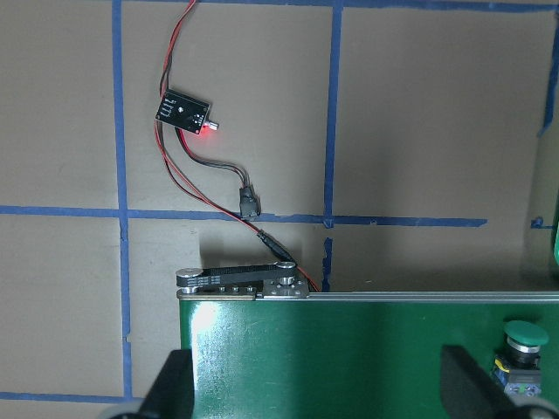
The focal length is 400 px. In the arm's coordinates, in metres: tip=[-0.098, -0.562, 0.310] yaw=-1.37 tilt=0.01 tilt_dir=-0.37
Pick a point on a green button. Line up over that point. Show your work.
Green button: at (527, 333)
Where the gripper would land: (293, 231)
Gap right in the image: about 0.236 m
Gap up in the image: about -0.100 m
Image right, in the arm's axes = (cos(yaw), sin(yaw)) = (cos(-1.37), sin(-1.37)) = (0.199, -0.980)
Image up, in the arm's axes = (-sin(yaw), cos(yaw)) = (0.980, 0.199)
Move = gap right * image right + gap up * image up = 0.236 * (0.199, -0.980) + (-0.100) * (0.980, 0.199) = (-0.051, -0.251) m
Target = tip + move = (-0.098, -0.562) + (-0.051, -0.251) = (-0.149, -0.813) m
Distance to move = sqrt((-0.051)^2 + (-0.251)^2) = 0.256 m
Already lined up (within 0.02 m)? 0.256 >= 0.02, so no
